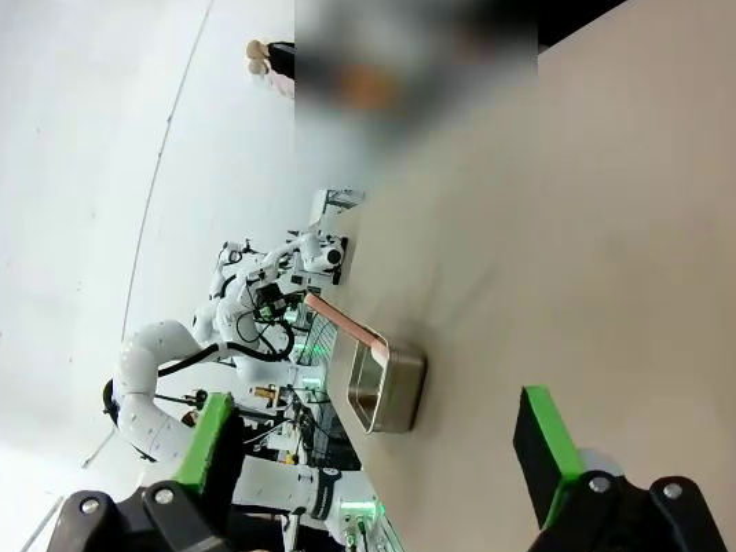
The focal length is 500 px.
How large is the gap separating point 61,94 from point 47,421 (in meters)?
3.403

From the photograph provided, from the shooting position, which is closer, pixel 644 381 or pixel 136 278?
pixel 644 381

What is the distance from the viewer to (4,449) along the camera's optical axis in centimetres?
375.1

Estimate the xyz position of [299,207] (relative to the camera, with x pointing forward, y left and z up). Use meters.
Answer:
(4.944, 0.690, 0.686)

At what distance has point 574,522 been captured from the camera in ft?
0.264

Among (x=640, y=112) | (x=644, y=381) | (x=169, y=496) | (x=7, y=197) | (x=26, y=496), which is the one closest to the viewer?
(x=169, y=496)

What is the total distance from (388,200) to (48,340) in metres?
4.803

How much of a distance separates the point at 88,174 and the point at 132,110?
2.489 ft

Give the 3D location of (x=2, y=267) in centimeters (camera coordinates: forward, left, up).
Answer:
(419.3, 378.3, 7.3)

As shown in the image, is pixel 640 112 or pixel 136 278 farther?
pixel 136 278

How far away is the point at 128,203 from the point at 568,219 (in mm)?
4828

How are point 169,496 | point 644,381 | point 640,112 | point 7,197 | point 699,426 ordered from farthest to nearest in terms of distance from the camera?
point 7,197, point 640,112, point 644,381, point 699,426, point 169,496

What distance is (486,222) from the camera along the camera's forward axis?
55.8 centimetres

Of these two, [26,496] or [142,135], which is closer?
[26,496]

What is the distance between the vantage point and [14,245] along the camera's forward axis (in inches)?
165.91

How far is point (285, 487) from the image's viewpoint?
1043mm

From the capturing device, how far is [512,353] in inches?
17.28

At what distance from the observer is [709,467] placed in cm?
20.7

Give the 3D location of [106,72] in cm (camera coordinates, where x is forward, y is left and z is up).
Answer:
(426.7, 264.5, 202.7)

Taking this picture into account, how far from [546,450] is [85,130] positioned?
5274mm

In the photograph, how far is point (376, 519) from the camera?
1047 millimetres

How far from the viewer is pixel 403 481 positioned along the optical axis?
615 millimetres

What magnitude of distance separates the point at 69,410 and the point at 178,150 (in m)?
2.937
